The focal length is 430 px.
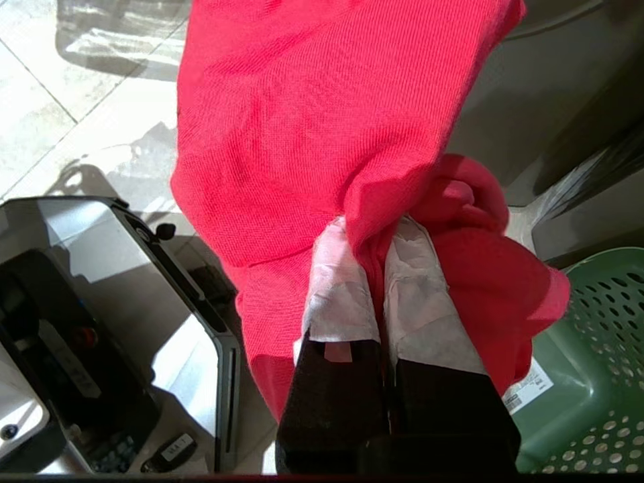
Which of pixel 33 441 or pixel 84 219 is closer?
pixel 33 441

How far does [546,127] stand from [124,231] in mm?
523

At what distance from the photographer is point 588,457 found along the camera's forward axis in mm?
603

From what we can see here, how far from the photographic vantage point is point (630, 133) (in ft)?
1.408

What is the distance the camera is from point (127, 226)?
0.563 metres

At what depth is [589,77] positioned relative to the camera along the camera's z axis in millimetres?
378

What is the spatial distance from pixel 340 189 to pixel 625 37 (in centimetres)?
34.8

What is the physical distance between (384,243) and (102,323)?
0.559 metres

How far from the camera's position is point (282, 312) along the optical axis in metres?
0.125

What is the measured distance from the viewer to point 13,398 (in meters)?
0.378

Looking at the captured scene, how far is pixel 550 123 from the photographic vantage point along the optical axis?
0.461 metres

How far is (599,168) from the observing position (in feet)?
1.610

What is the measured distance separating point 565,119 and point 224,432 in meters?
0.524

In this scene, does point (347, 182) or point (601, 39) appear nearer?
point (347, 182)

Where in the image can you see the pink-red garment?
(306,121)

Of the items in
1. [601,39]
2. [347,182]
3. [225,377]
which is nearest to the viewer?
[347,182]

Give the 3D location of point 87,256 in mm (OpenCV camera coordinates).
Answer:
(-310, 20, 578)

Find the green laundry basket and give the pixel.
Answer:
(641, 322)

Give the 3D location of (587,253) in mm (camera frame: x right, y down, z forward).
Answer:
(342, 16, 540)
